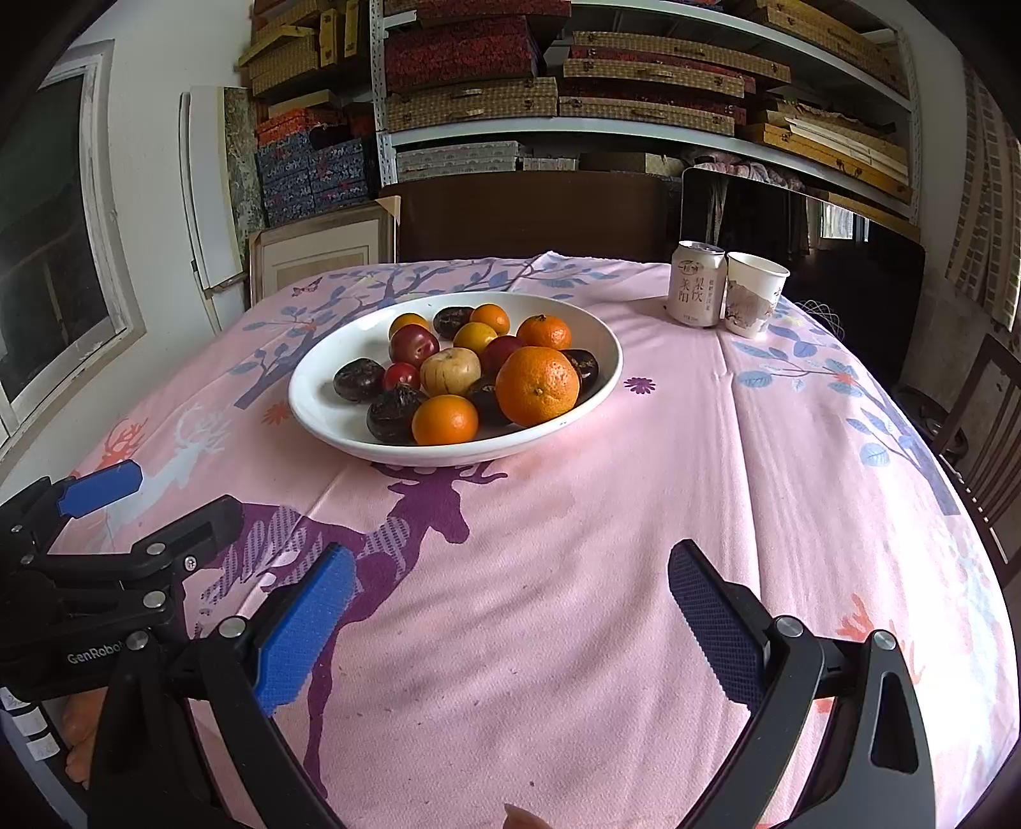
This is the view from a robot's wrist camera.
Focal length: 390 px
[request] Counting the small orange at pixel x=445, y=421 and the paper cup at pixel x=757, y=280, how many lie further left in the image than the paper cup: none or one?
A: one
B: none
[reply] A: one
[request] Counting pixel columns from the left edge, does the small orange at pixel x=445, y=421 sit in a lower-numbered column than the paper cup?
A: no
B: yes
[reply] B: yes
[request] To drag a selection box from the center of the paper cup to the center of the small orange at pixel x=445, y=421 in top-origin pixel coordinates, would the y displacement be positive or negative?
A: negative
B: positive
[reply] B: positive
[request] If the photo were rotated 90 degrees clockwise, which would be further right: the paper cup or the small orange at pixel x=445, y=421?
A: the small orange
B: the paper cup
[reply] B: the paper cup
